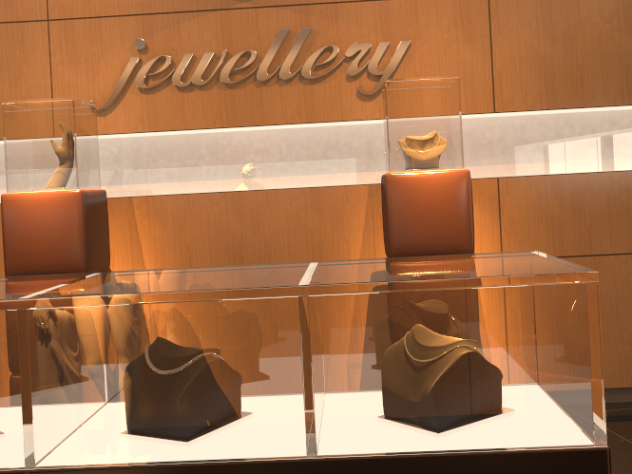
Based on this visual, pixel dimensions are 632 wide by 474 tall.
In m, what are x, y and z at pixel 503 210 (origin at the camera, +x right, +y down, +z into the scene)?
(1.17, -0.17, 5.25)

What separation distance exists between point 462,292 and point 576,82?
378cm

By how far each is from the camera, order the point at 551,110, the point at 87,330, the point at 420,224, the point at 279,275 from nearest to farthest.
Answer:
the point at 87,330, the point at 279,275, the point at 420,224, the point at 551,110

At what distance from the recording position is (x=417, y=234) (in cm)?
446

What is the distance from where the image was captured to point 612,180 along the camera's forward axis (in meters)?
5.21

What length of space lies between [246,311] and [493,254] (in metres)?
0.83

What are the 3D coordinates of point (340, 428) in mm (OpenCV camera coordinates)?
(53, 411, 1833)

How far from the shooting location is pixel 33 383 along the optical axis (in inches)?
73.0

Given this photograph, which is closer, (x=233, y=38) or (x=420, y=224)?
(x=420, y=224)

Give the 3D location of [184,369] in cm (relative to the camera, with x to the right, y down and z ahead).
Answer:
(-28, 29, 184)

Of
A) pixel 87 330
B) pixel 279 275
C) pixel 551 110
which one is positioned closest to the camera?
pixel 87 330

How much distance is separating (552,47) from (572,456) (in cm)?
386

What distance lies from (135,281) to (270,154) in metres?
3.26

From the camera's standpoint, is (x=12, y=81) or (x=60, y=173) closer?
(x=60, y=173)

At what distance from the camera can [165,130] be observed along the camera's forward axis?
531cm

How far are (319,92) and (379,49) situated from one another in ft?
1.50

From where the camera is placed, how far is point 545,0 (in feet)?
16.9

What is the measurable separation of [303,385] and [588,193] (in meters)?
3.85

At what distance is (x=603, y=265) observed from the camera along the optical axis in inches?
206

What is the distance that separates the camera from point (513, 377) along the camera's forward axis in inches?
71.3

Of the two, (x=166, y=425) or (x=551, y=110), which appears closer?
(x=166, y=425)

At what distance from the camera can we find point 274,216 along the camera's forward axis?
531 centimetres

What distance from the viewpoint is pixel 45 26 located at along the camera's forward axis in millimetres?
5302
